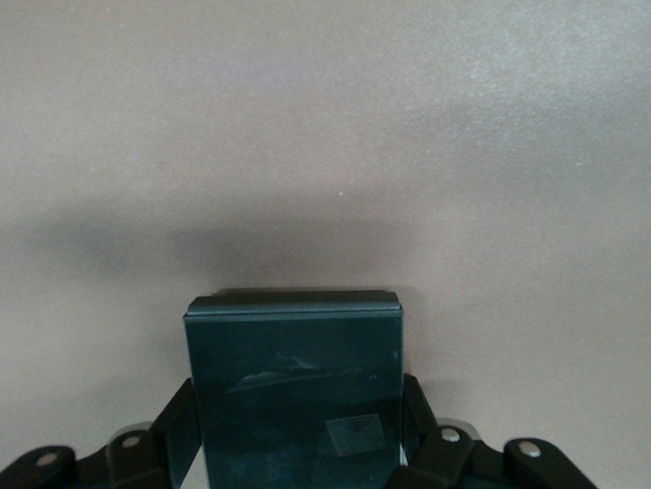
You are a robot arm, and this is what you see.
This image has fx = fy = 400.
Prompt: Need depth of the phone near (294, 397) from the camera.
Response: 130 millimeters

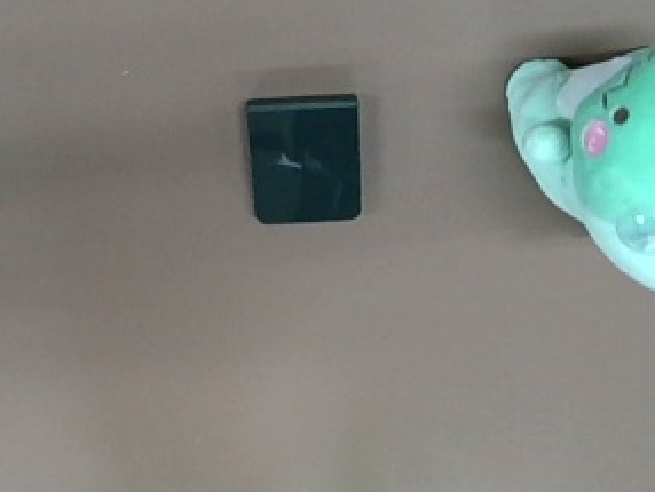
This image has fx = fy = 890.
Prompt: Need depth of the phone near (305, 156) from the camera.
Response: 573 millimeters

